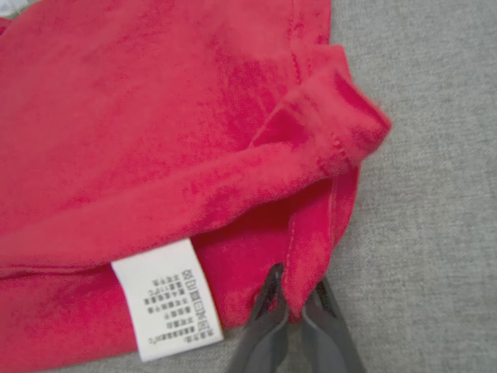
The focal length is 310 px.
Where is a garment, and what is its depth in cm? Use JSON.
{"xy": [108, 149], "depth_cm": 12.9}
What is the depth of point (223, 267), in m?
0.099
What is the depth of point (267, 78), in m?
0.111
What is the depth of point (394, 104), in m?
0.115
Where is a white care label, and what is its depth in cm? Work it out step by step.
Pixel: (169, 297)
Opposite edges: (152, 250), (184, 352)
Size in pixels = sqrt((184 - 152)^2 + (352 - 250)^2) = 107 px
Actual size: about 2.9 cm
Distance = focal length * actual size / size in pixels = 310 * 2.9 / 107 = 8.4 cm
